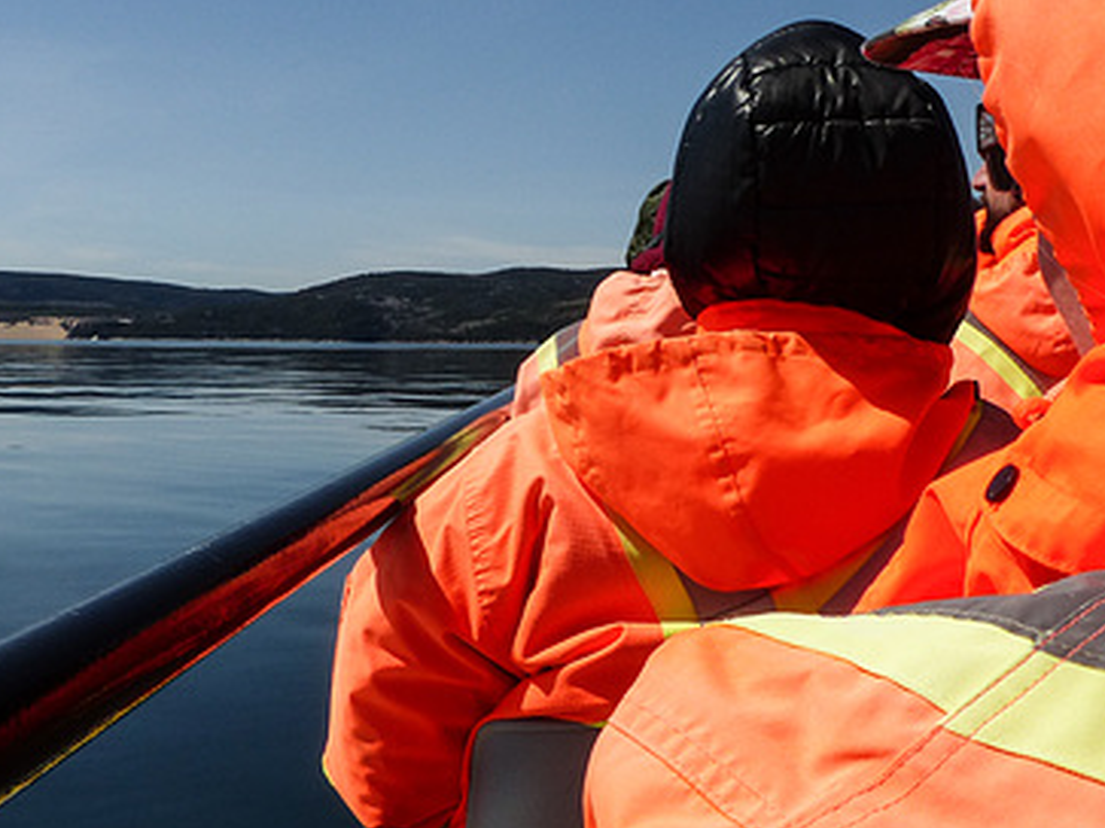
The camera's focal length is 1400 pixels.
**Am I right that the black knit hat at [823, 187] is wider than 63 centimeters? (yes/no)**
No.

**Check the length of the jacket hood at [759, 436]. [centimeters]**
It's about 31.8 centimeters long.

